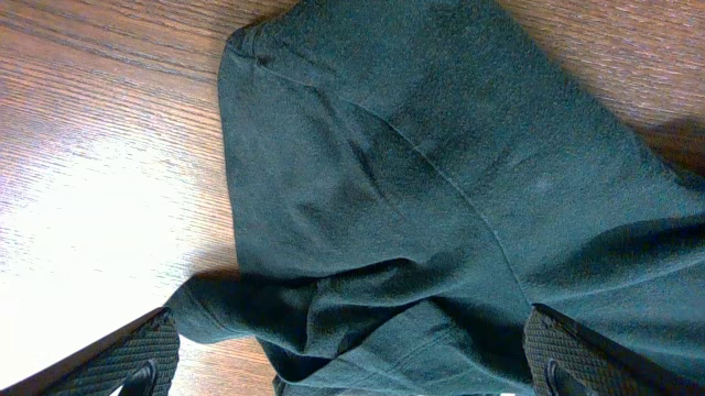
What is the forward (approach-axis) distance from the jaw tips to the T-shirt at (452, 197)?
8.8 cm
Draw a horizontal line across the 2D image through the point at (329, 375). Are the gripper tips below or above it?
above
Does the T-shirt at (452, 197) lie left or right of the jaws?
right
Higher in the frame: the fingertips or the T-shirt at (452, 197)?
the T-shirt at (452, 197)
